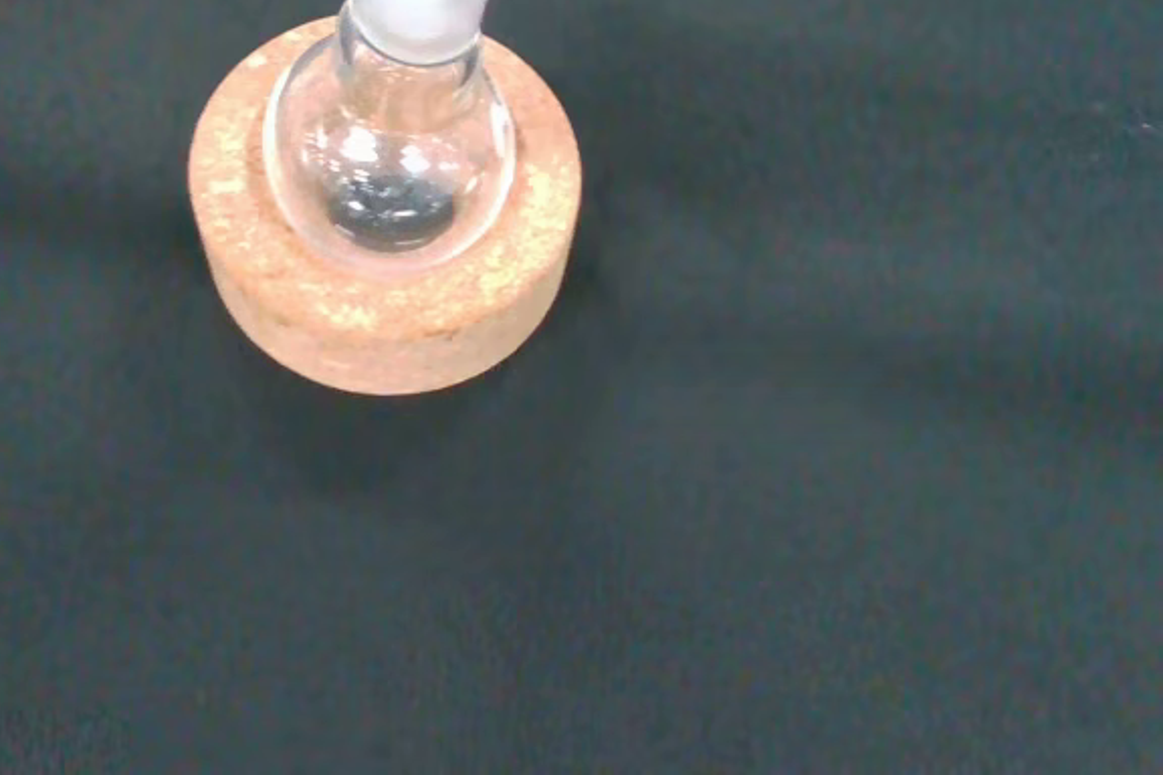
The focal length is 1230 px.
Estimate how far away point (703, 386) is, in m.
0.260
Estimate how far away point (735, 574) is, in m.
0.242
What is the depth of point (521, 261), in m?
0.235
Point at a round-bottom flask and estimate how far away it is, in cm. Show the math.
Pixel: (388, 124)
Opposite edges: (282, 79), (486, 75)
Apparent span = √((486 − 282)² + (79 − 75)²) = 204 px
Physical span ≈ 3.8 cm
Depth = focal length × physical span ÷ apparent span = 1230 × 3.8 ÷ 204 = 22.9 cm
